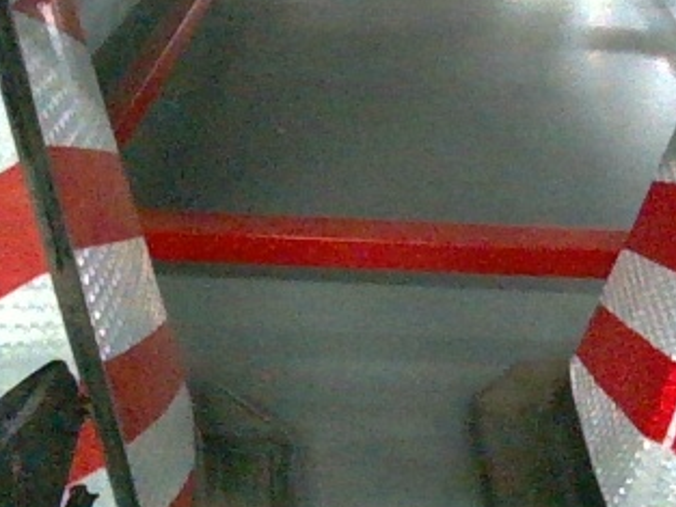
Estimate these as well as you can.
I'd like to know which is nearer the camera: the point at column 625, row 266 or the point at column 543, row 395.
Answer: point at column 625, row 266
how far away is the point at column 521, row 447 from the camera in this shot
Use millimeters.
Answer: 808
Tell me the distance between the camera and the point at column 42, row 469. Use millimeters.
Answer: 98
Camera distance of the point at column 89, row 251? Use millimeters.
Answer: 477
